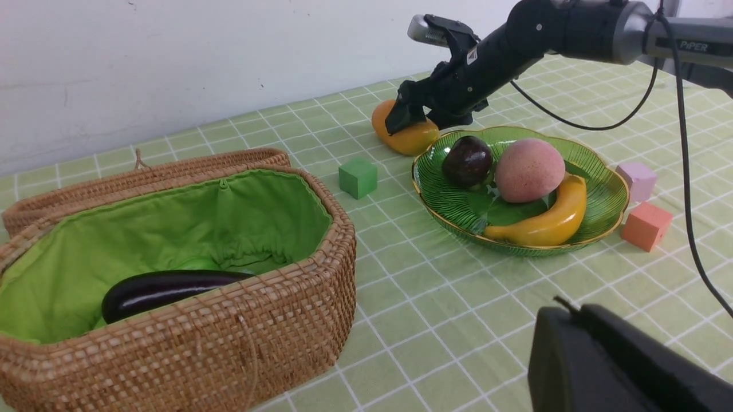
Between the point at (x=633, y=55) and the point at (x=228, y=311), the one more in the foreground is the point at (x=228, y=311).
Between the point at (x=680, y=156) and the point at (x=308, y=388), the greater distance from the camera belongs to the point at (x=680, y=156).
From the camera's viewpoint, the closer of the point at (x=678, y=199) and the point at (x=436, y=364) is the point at (x=436, y=364).
